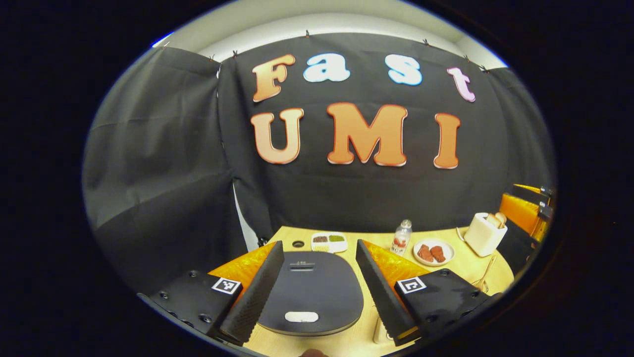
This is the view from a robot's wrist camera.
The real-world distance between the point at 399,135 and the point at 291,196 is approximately 0.668 m.
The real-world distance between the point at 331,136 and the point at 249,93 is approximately 0.610 m.
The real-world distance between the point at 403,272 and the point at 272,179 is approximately 0.884 m.
